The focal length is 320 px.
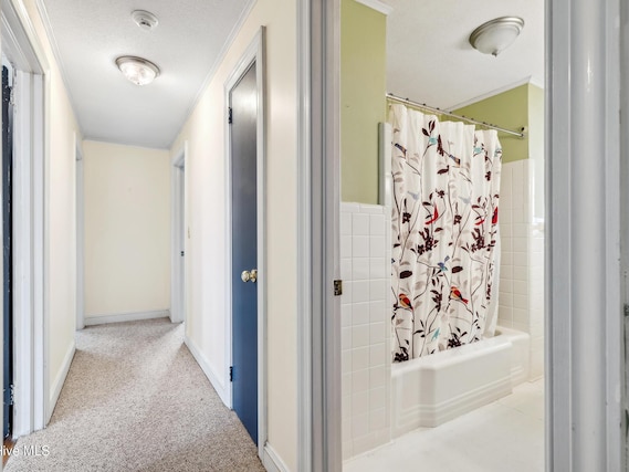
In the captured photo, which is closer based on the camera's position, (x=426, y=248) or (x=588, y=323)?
(x=588, y=323)

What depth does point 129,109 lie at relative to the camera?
3071 mm

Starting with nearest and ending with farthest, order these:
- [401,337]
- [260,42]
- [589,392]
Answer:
[589,392] < [260,42] < [401,337]

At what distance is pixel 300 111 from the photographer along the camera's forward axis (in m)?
1.32

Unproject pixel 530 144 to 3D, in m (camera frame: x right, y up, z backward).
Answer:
(1.75, 0.75, -2.68)

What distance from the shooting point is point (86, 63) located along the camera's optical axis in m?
2.25

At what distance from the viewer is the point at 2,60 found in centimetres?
169

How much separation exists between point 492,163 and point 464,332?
1295 millimetres

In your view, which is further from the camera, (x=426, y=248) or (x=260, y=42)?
(x=426, y=248)

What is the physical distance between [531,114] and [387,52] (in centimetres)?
138

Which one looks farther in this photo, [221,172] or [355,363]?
[221,172]

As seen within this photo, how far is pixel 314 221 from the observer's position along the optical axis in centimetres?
130

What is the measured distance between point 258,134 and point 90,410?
81.7 inches

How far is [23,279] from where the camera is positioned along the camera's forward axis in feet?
5.72

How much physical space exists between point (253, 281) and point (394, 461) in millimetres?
1177

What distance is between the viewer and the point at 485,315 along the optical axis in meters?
2.55

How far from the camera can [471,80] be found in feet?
8.80

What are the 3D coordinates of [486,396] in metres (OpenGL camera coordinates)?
(1.15, -1.07, -2.19)

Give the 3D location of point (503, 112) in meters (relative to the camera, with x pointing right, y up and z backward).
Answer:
(1.63, 1.07, -2.84)

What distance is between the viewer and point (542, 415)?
2113 mm

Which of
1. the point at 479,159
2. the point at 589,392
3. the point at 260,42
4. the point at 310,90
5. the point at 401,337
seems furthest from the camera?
the point at 479,159

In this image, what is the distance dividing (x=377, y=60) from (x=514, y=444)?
2.26 metres

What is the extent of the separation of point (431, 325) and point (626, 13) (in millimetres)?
1954
